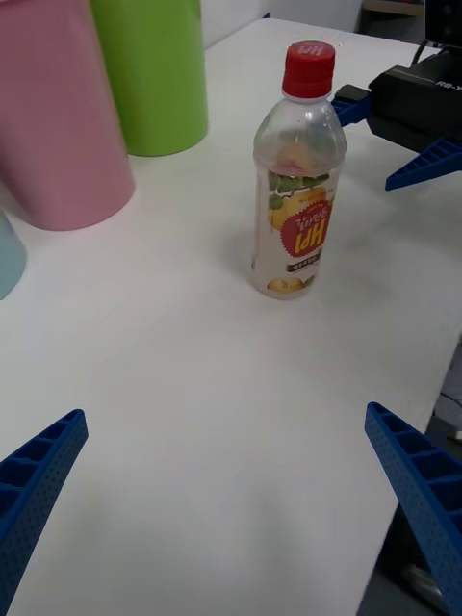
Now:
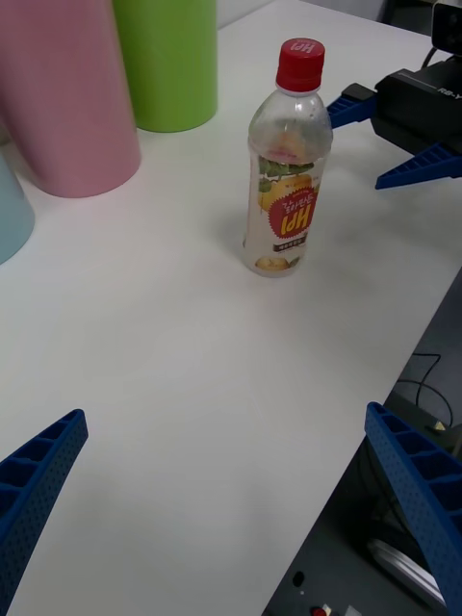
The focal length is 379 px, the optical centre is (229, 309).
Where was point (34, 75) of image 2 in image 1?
[17, 105]
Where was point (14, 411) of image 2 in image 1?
hidden
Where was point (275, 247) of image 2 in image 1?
[289, 268]
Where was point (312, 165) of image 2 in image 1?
[327, 176]
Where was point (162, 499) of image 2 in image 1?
[191, 566]
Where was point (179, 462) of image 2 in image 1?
[207, 519]
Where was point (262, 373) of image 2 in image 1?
[288, 407]
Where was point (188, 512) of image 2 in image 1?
[223, 580]
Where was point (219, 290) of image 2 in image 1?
[231, 317]
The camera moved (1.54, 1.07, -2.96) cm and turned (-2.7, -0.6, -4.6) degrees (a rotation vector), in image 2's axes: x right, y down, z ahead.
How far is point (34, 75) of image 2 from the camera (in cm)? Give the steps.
Match in image 1: (17, 105)
Lens distortion: small
With the camera's turn undone = (17, 105) rotated by (2.7, 0.6, 4.6) degrees = (34, 66)
Disparity in y = 66 - 75 = -9 px, too small to triangulate
Depth by eye ≈ 34.4 cm
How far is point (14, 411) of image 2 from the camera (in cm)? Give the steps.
Match in image 1: hidden, so can't triangulate
Depth by eye ≈ 32.0 cm
